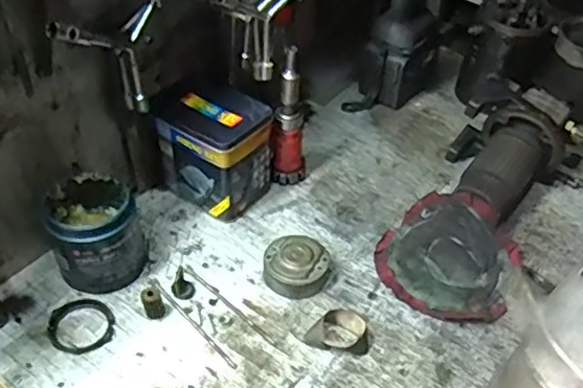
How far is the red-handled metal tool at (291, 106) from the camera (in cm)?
74.8
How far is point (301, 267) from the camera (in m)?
0.67
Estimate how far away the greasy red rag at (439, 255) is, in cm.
71.2
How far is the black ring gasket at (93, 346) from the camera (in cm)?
62.8
